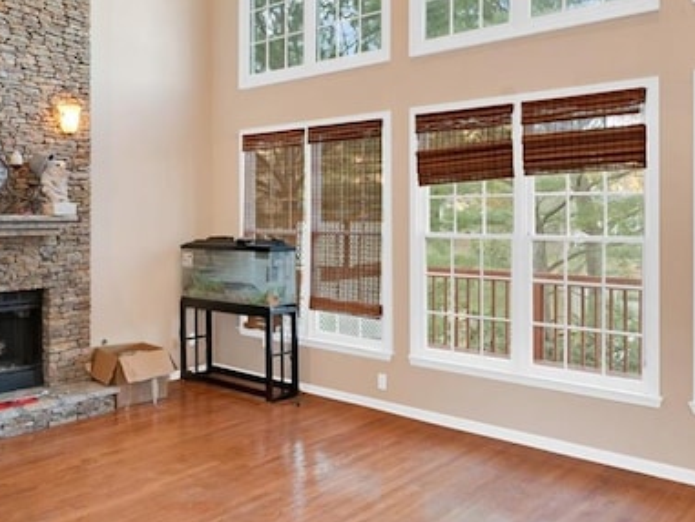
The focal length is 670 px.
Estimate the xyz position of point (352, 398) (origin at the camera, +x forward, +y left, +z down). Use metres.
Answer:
(5.55, -0.04, 1.12)

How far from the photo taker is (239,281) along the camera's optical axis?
583 centimetres

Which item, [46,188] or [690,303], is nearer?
[690,303]

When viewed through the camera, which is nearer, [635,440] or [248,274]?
[635,440]

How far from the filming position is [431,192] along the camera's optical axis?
5.08 m

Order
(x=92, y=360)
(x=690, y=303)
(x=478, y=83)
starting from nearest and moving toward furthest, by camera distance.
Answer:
1. (x=690, y=303)
2. (x=478, y=83)
3. (x=92, y=360)

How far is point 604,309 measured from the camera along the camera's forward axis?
4.36m

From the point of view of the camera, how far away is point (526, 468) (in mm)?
4191

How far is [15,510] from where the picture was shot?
3.52 metres

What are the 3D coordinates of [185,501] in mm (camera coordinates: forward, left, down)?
(3670, 879, 1287)

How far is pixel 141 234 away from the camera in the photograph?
603cm

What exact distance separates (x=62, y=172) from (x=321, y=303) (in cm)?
237

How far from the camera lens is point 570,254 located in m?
4.45

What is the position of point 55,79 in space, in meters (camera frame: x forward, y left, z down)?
(5.35, 2.43, -1.51)

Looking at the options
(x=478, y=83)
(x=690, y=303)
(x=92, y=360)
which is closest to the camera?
(x=690, y=303)

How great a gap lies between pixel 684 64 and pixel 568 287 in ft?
5.03

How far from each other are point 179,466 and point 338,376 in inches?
71.1

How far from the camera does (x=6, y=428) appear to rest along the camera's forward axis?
15.3 feet

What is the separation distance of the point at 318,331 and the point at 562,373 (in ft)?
7.17

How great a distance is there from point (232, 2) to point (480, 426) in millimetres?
4480

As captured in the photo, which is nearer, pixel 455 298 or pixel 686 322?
pixel 686 322

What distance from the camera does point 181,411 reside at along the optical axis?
5.31 meters

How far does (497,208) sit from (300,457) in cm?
215
